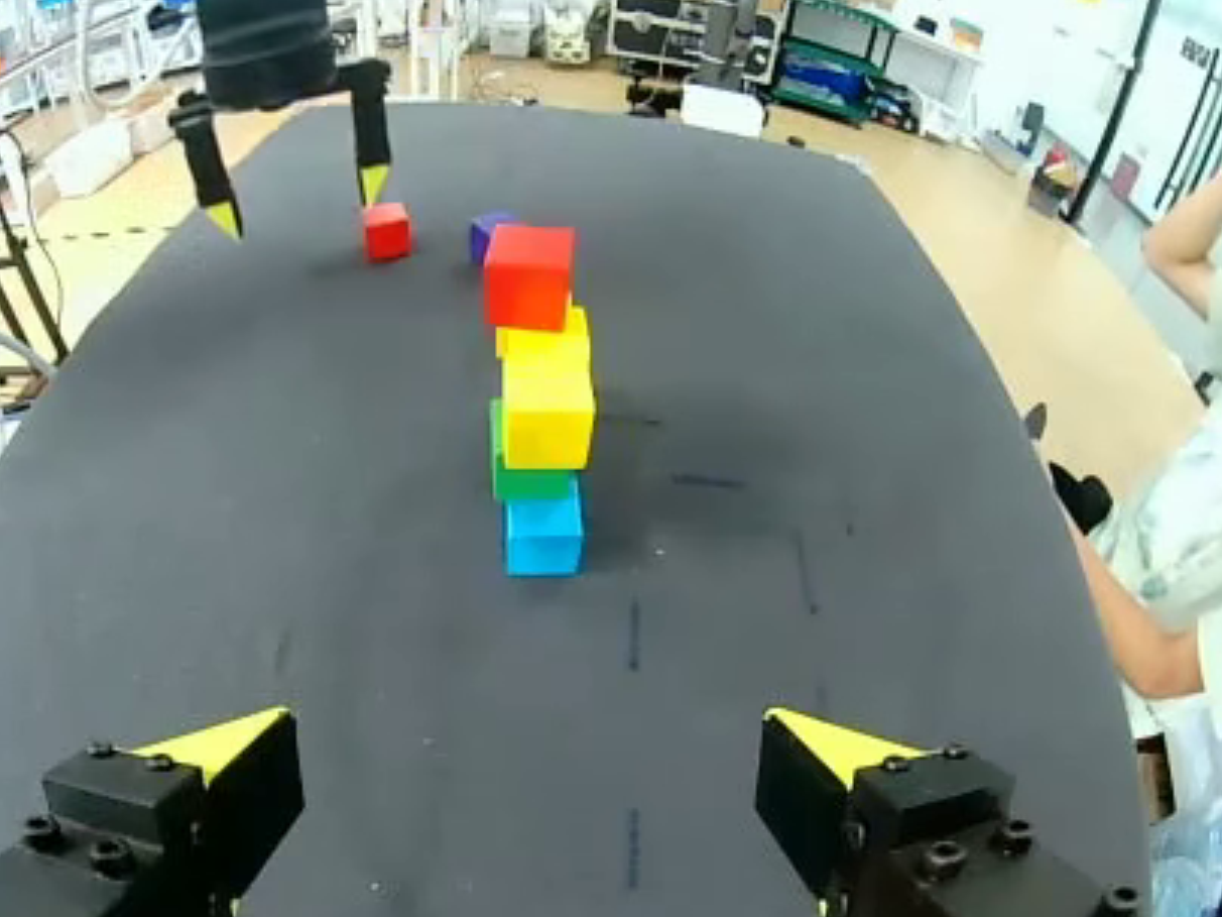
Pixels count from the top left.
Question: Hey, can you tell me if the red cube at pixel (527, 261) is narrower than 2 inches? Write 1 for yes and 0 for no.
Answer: 1

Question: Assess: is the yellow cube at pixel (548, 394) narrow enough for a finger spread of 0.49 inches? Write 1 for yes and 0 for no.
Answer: 0

